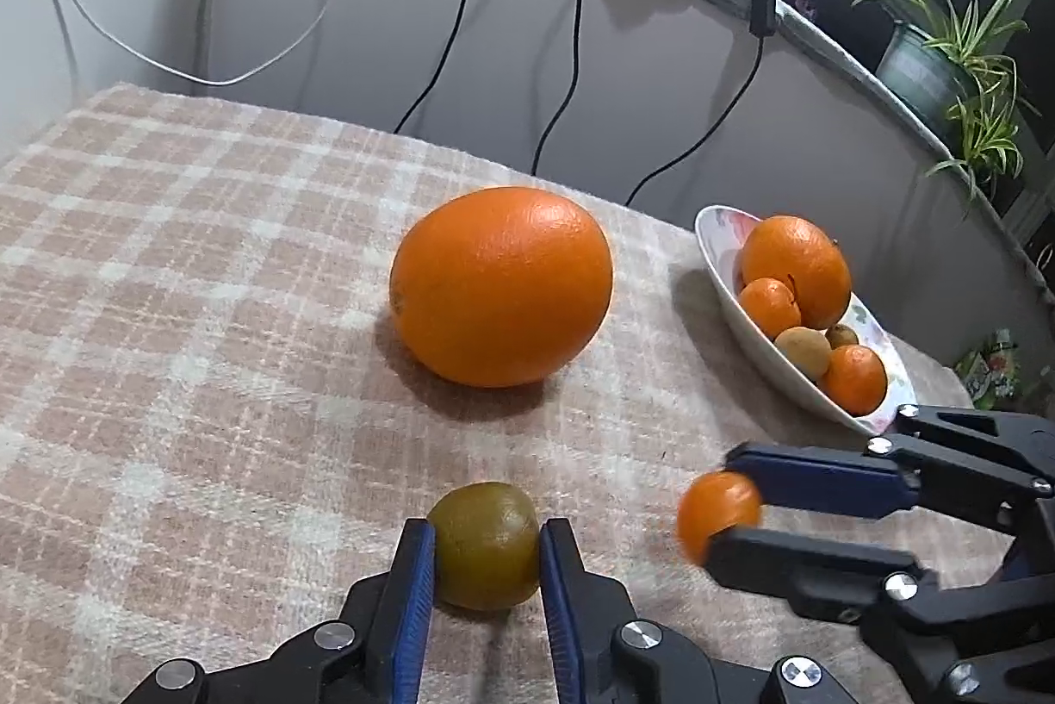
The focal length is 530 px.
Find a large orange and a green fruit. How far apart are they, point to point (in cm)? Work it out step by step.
Large orange: pixel (499, 286), depth: about 14.1 cm
Green fruit: pixel (486, 524), depth: about 11.8 cm
Gap across the image: about 5.9 cm
Depth gap = 14.1 - 11.8 = 2.3 cm
Total distance = sqrt(gap across the image^2 + depth gap^2) = sqrt(5.9^2 + 2.3^2) = 6.3 cm
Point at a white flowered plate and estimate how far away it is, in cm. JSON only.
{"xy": [720, 228], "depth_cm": 28.0}
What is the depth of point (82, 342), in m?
0.130
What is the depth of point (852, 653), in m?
0.154
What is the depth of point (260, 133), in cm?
23.1
